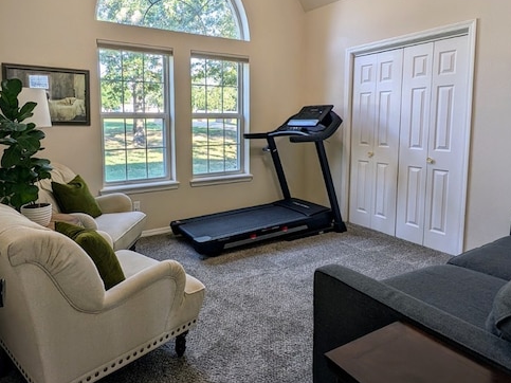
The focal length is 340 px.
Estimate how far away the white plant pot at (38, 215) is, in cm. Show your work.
Edge pixels: (20, 213), (52, 213)
Physical size ≈ 21.3 cm
Size in the image = 52 − 20 = 32 px
Distance = focal length × physical size ÷ size in the image = 340 × 21.3 ÷ 32 = 226.3 cm
